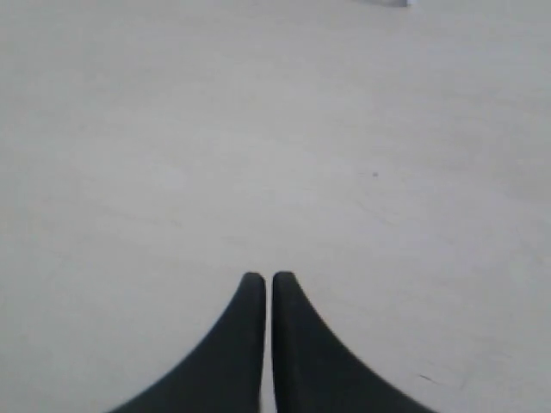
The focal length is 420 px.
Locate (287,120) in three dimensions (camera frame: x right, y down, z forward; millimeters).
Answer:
(14, -70, 437)

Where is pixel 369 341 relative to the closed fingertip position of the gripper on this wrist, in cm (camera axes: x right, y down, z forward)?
(6.9, 7.8, 18.6)

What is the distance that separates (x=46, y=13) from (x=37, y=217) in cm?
35.6

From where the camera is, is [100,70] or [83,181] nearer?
[83,181]

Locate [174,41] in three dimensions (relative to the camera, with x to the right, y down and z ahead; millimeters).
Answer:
(-125, -184, 534)

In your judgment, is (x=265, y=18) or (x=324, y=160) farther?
(x=265, y=18)

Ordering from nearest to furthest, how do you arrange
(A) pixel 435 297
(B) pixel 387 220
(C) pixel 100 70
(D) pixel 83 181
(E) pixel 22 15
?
(A) pixel 435 297 → (B) pixel 387 220 → (D) pixel 83 181 → (C) pixel 100 70 → (E) pixel 22 15

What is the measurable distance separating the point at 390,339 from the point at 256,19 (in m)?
0.412

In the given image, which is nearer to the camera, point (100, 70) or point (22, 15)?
point (100, 70)

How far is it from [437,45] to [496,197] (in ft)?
0.661

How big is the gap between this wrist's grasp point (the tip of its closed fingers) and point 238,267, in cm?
23.7

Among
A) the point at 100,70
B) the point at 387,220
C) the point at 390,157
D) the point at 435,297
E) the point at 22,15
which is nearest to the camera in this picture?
the point at 435,297

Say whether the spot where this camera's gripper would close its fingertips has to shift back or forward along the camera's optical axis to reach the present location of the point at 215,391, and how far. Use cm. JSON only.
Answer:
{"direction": "back", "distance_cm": 5.7}

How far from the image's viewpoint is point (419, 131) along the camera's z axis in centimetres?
40.8

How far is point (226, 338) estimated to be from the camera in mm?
82

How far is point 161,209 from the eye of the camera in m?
0.395

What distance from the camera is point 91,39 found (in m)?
0.561

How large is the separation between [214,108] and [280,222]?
0.162 m

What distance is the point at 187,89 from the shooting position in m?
0.483

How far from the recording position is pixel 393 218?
0.360m

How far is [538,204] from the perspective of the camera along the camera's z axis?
13.77 inches

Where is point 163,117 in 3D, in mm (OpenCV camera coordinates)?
(-121, -78, 463)

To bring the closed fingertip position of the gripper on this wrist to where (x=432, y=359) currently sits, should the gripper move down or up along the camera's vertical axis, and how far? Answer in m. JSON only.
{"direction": "down", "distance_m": 0.086}

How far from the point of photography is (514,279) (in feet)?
1.043

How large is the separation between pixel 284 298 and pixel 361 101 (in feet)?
1.210

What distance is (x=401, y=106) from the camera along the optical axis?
429 mm

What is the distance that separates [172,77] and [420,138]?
0.287 metres
